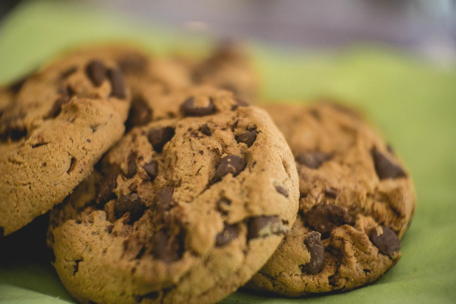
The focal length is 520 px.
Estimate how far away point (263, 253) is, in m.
0.112
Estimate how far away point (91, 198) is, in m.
0.129
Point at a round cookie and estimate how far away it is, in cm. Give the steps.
Position in the image: (338, 203)
Edge pixels: (330, 290), (345, 107)
Size in pixels = √((345 - 330)² + (290 - 107)²) = 184 px
Real size ≈ 4.7 cm
Depth = focal length × real size / size in pixels = 520 × 4.7 / 184 = 13.3 cm
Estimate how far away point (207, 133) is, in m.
0.128
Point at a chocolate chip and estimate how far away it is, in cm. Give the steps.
Position in the image: (327, 217)
Edge pixels: (306, 219), (349, 216)
Size in pixels = √((349 - 306)² + (219 - 216)²) = 43 px
Real size ≈ 1.1 cm
Depth = focal length × real size / size in pixels = 520 × 1.1 / 43 = 13.3 cm
